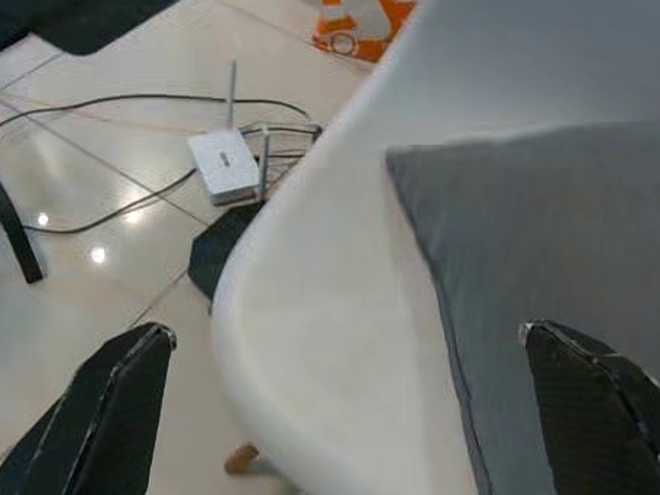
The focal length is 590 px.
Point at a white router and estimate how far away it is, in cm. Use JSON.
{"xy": [226, 167], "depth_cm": 99.0}
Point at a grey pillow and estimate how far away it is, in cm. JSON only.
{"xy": [618, 232], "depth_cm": 40.5}
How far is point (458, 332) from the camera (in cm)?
40.9
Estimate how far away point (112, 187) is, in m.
0.984
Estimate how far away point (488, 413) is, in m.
0.380
